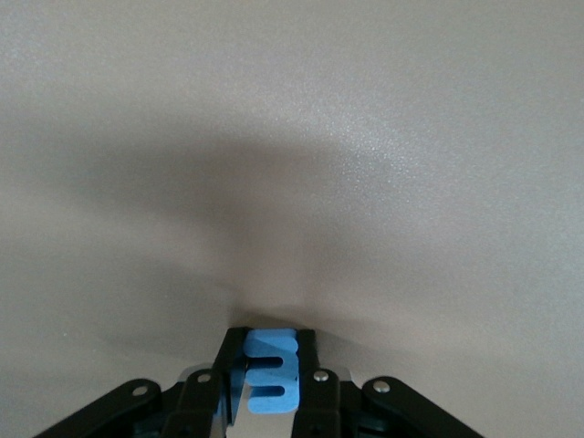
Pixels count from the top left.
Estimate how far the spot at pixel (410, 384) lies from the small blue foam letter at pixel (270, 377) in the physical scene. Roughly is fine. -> 7 cm
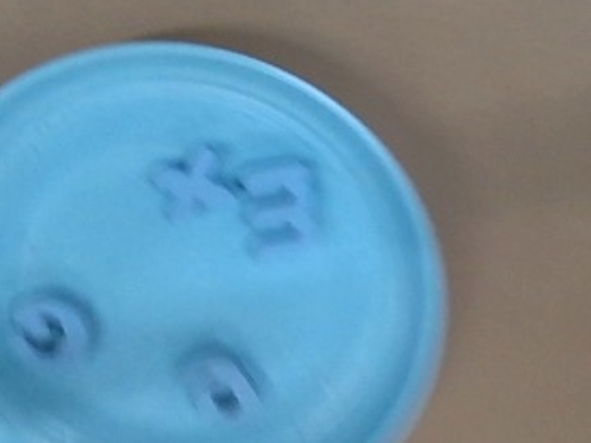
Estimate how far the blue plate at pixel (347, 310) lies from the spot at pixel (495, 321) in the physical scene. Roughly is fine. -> 6 cm
